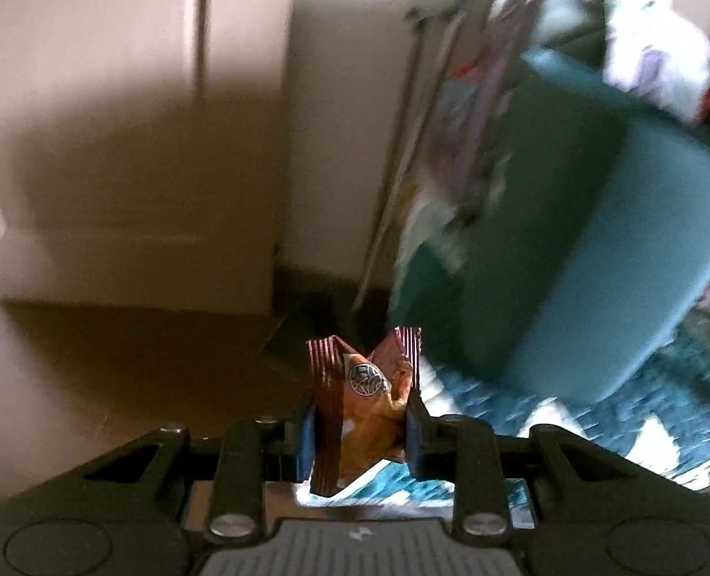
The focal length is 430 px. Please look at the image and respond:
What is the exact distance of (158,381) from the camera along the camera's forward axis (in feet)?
2.619

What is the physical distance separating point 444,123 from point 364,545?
62.8cm

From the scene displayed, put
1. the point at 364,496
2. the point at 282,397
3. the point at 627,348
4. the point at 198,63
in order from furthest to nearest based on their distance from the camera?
the point at 282,397, the point at 198,63, the point at 364,496, the point at 627,348

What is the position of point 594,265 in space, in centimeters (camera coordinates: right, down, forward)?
(18.1, -1.7, 28.6)

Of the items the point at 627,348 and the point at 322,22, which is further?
the point at 322,22

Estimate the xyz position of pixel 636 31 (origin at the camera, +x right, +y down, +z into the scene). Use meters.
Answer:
(0.334, -0.309, 0.356)

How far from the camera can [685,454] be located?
37.1 cm

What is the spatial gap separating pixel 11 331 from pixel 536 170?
1.137 meters

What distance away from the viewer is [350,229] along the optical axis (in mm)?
890

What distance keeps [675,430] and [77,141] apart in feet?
3.372

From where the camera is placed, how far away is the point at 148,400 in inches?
30.00

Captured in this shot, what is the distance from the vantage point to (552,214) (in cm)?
28.1

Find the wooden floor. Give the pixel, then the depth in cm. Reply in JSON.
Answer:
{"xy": [78, 368], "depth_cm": 77.8}

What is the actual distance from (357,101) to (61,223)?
0.652m

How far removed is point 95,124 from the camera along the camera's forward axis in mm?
609

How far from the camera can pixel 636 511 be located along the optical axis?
0.053 metres

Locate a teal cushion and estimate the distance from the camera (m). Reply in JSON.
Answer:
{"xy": [605, 259], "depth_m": 0.278}

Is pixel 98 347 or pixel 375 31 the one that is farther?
pixel 98 347

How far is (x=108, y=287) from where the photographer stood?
86.6 cm
